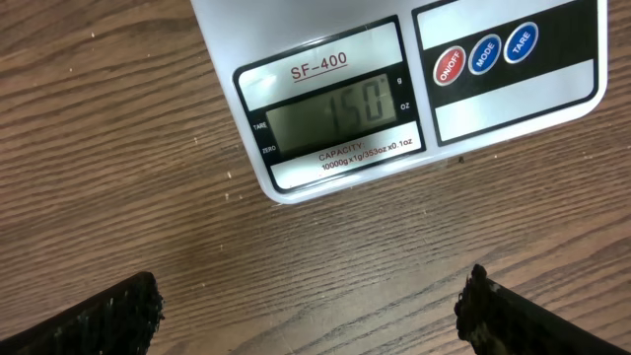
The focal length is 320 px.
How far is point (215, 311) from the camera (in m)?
0.173
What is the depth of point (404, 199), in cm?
15.9
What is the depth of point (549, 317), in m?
0.069
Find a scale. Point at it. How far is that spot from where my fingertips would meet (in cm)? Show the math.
Where the fingertips would meet: at (314, 291), depth: about 9.5 cm
Scale: at (376, 87), depth: about 13.0 cm
Forward = object depth - fingertip depth = 13.0 - 9.5 = 3.5 cm
Right of the fingertips: about 2.5 cm
Down from the fingertips: about -7.1 cm
Straight-line distance = sqrt(forward^2 + right^2 + down^2) = sqrt(3.5^2 + 2.5^2 + (-7.1)^2) = 8.3 cm
